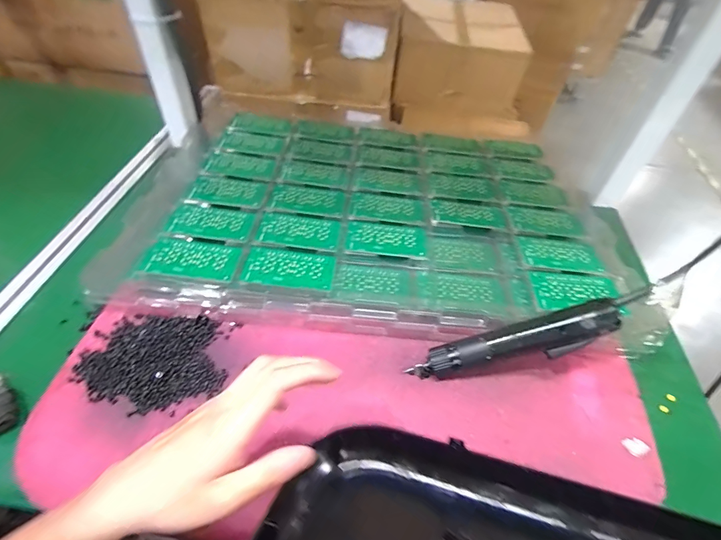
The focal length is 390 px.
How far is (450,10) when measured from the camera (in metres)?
1.701

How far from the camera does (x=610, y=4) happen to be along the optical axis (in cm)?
207.5

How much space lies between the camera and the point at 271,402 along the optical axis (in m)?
0.256

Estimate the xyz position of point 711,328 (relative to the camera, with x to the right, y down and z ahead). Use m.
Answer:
(1.516, 0.254, 1.682)

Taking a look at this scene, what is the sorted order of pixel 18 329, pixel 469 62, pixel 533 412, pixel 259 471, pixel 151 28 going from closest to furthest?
pixel 259 471 → pixel 533 412 → pixel 18 329 → pixel 151 28 → pixel 469 62

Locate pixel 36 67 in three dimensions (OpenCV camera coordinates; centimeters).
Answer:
(-99.6, -62.2, 119.5)

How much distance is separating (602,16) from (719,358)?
5.976 feet

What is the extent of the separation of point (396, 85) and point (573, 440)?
5.163 feet

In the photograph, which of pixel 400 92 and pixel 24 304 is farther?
pixel 400 92

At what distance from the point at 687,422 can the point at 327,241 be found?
454 mm

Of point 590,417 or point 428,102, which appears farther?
point 428,102

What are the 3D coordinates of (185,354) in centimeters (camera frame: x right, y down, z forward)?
(-19.2, 9.2, 42.8)

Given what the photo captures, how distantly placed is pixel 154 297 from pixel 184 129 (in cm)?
37.1

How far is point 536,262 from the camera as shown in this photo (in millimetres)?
506

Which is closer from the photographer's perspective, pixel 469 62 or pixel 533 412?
pixel 533 412

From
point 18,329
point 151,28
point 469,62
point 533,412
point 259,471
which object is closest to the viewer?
point 259,471

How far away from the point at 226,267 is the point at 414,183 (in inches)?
12.56

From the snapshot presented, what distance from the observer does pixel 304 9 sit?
3.159 feet

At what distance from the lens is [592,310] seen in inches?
15.93

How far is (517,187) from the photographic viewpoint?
630mm

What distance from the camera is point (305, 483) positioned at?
12.75 inches

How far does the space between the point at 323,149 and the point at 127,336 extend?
16.31 inches

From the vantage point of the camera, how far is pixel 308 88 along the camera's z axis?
1.131m
